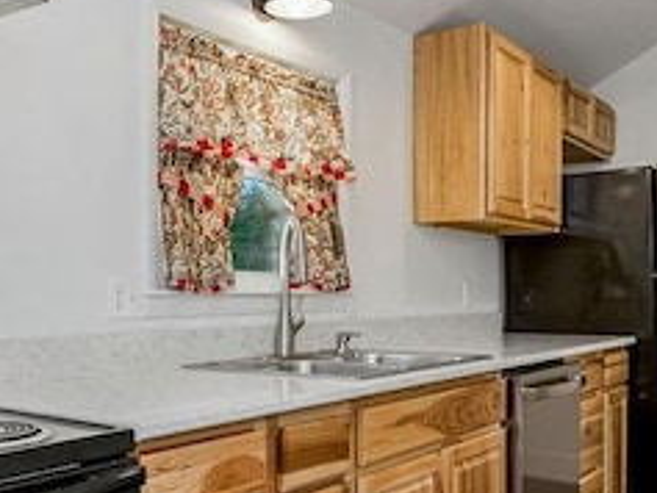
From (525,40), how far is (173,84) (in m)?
2.29

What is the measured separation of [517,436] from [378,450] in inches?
32.7

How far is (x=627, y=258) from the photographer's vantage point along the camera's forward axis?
4.18 meters

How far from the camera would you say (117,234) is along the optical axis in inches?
91.0

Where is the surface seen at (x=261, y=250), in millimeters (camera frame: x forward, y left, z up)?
(2907, 222, -15)

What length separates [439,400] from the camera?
8.00ft

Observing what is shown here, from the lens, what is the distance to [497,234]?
14.4 ft

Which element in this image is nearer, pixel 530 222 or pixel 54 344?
pixel 54 344

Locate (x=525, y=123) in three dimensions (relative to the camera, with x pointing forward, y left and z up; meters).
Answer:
(3.89, -0.79, 0.51)

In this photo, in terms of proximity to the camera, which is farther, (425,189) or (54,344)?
(425,189)

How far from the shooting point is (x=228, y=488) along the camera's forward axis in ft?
5.51

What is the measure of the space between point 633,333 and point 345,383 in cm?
244

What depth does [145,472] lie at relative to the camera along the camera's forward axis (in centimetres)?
144

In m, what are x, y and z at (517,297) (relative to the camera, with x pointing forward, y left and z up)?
(4.52, -0.89, -0.25)

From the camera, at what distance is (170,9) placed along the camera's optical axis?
2.50 m

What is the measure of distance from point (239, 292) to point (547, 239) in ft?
6.95

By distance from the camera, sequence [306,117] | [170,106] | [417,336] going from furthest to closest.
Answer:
[417,336], [306,117], [170,106]

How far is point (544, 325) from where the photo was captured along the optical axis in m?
4.41

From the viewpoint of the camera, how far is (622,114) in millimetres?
5085

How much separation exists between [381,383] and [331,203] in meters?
1.14

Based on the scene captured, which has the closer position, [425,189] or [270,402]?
[270,402]

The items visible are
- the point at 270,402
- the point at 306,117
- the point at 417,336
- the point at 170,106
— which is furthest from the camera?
the point at 417,336

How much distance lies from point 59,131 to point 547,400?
1805 millimetres
